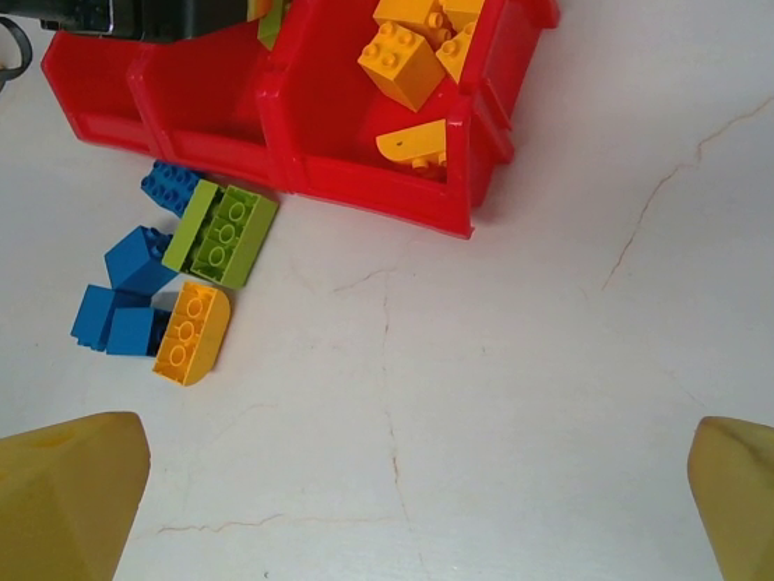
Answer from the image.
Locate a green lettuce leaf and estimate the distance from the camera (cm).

Not in frame.

State the lateral offset of the green brick at pixel 221,232 with respect to the gripper tips. Measure in cm. Roughly is fine. Number only. Use signs: + is right.

-13

Check whether the camera can see a yellow-orange brick. Reply YES or NO.

YES.

